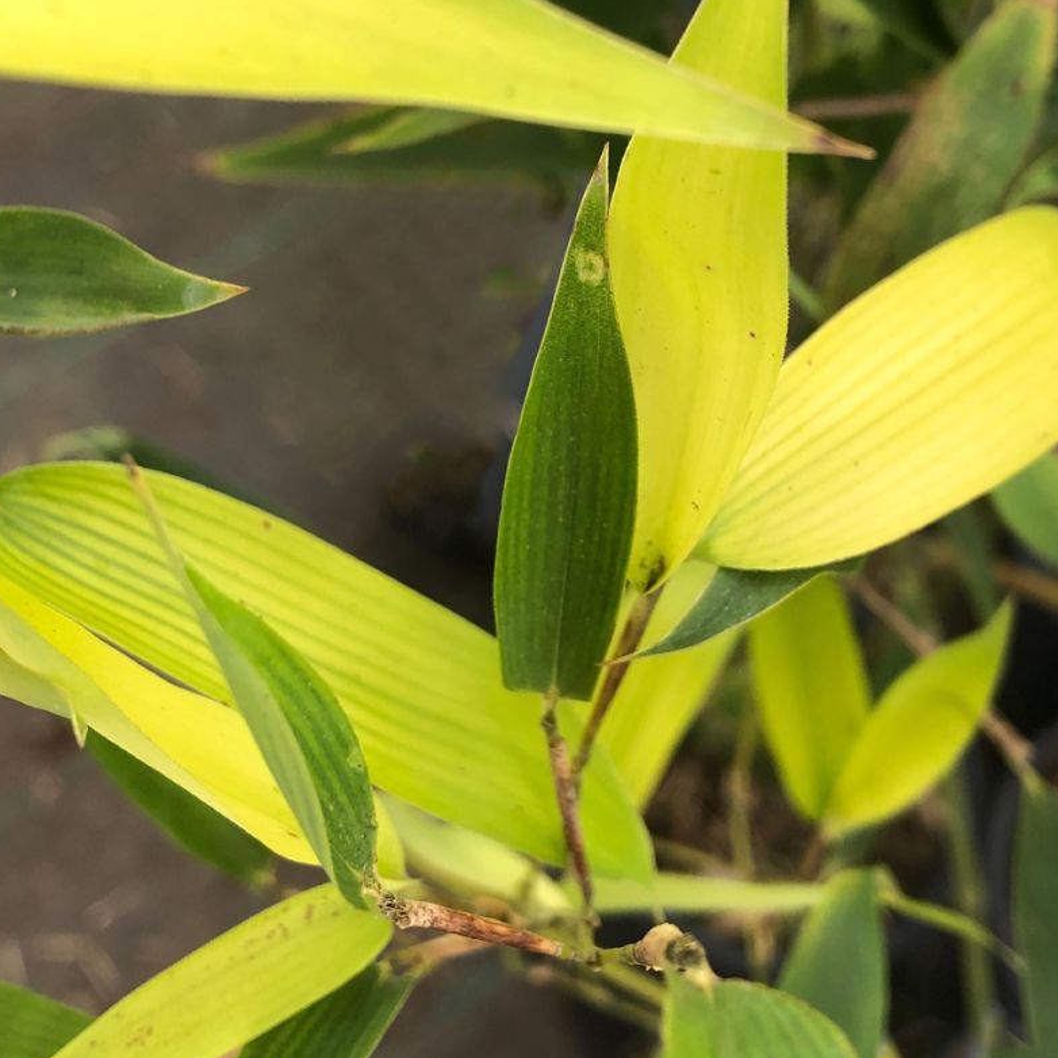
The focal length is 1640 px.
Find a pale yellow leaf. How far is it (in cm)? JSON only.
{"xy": [188, 1015], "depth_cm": 16.5}
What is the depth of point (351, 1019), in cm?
17.4
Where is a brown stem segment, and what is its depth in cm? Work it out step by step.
Position in the image: (567, 804)
Edge pixels: (548, 701), (593, 917)
Apparent size = √((593 − 548)² + (917 − 701)²) = 221 px
Actual size ≈ 2.2 cm
Depth = focal length × actual size / apparent size = 1640 × 2.2 / 221 = 16.3 cm
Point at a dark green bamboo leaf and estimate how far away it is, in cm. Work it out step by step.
Position in the image: (570, 480)
Edge pixels: (549, 689), (604, 153)
Apparent size = √((604 − 549)² + (689 − 153)²) = 539 px
Actual size ≈ 4.9 cm
Depth = focal length × actual size / apparent size = 1640 × 4.9 / 539 = 14.9 cm
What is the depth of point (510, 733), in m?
0.17
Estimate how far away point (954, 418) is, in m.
0.16
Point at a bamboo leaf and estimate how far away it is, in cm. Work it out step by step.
Position in the image: (330, 624)
Edge pixels: (3, 479), (647, 835)
Apparent size = √((647 − 3)² + (835 − 479)²) = 736 px
Actual size ≈ 7.3 cm
Depth = focal length × actual size / apparent size = 1640 × 7.3 / 736 = 16.3 cm
